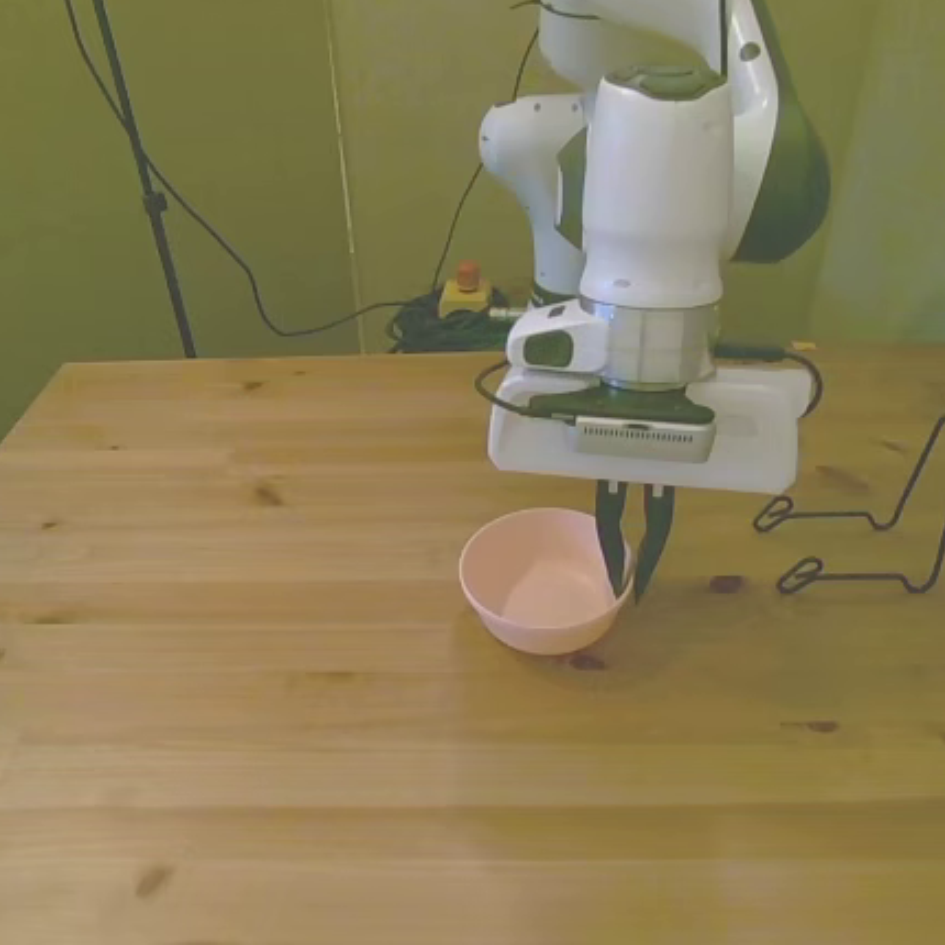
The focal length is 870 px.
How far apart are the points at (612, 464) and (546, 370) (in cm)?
8.1
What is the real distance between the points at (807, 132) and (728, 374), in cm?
16.5
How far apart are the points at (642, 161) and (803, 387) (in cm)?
17.7
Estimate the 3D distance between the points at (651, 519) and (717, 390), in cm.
10.3
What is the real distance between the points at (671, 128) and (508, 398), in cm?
19.1
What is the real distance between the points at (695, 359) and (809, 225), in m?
0.136
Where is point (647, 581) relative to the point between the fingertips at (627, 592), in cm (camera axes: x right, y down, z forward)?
1.0, -1.1, -1.9
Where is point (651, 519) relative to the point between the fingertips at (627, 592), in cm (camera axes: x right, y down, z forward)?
0.9, -5.6, -3.7
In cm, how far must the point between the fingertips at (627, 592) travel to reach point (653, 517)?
7.0
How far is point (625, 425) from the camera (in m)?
0.559
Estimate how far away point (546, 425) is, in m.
0.571
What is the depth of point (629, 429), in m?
0.558
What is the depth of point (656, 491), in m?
0.577
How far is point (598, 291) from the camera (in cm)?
51.7
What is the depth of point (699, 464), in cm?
55.5
